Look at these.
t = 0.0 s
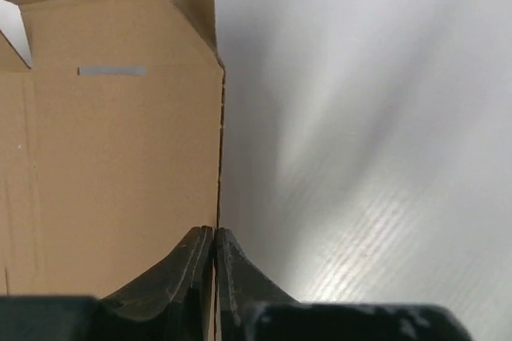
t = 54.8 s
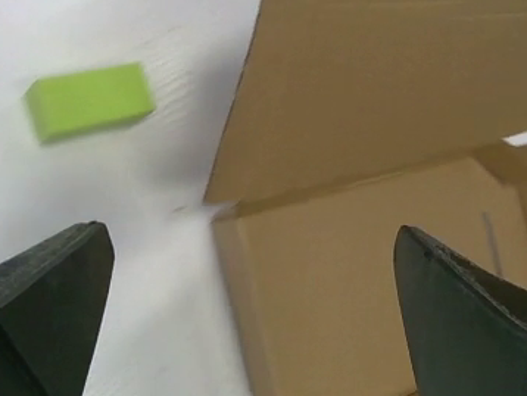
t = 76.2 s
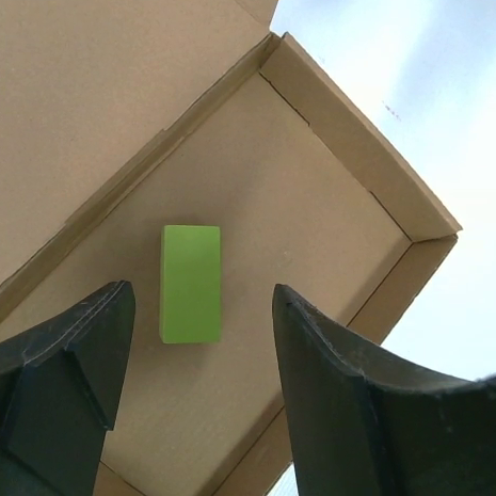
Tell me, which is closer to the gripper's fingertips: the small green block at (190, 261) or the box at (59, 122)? the small green block
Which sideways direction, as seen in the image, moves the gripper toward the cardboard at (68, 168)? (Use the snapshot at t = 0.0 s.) left
